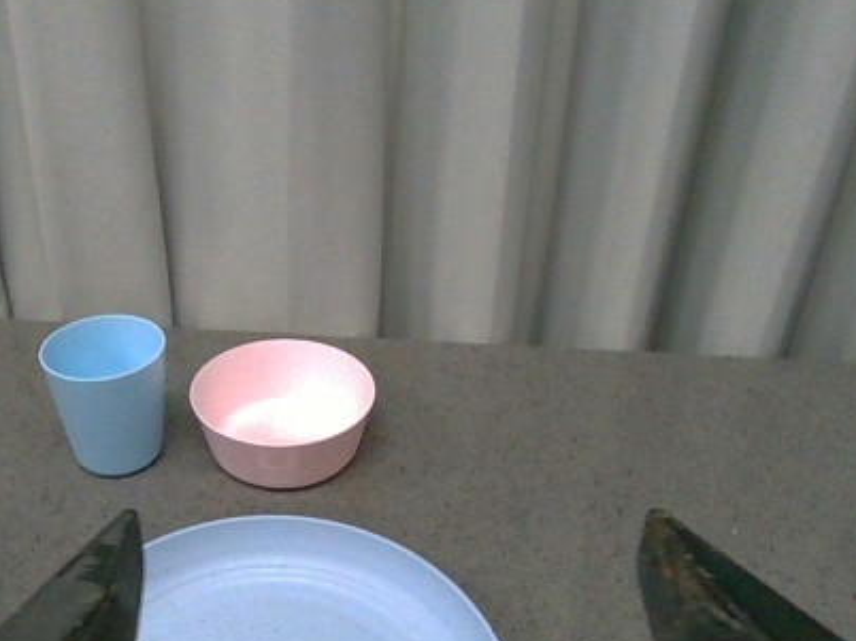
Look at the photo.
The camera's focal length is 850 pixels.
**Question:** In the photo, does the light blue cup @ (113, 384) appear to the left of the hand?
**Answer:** Yes

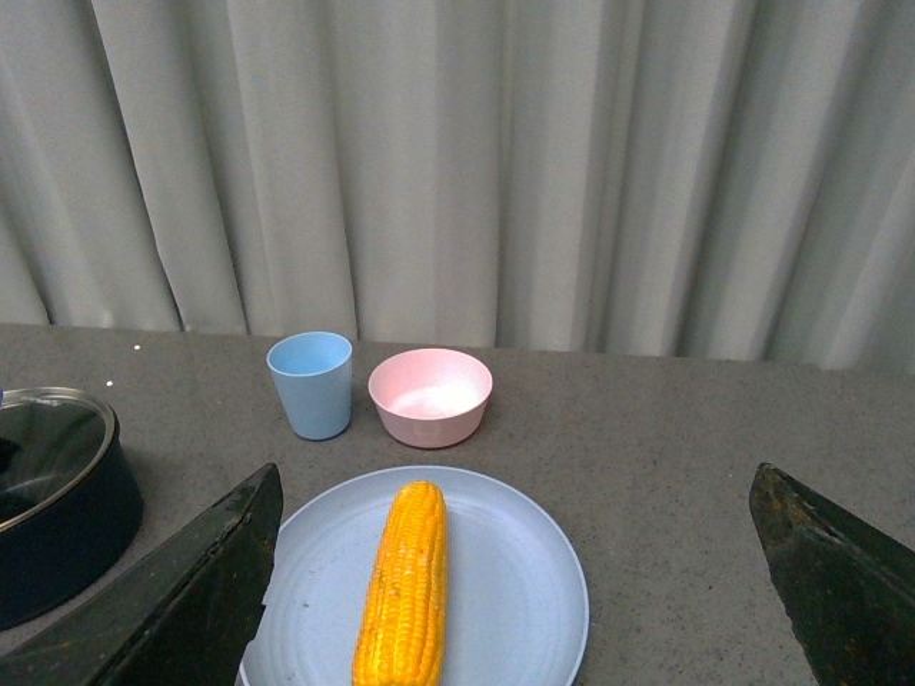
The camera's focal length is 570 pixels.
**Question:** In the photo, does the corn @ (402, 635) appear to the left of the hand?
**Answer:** Yes

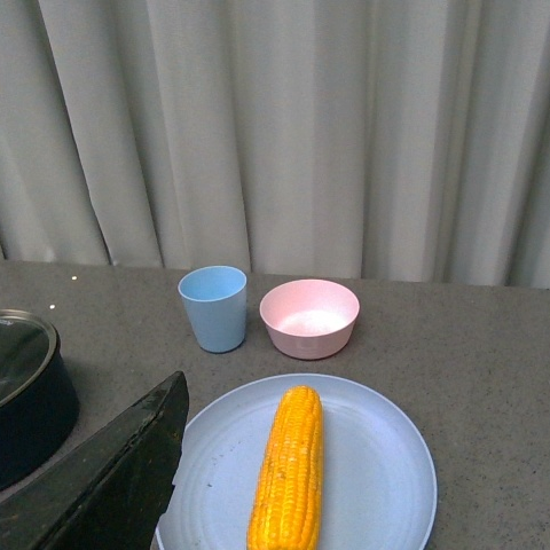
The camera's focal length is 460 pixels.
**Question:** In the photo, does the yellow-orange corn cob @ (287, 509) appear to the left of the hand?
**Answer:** Yes

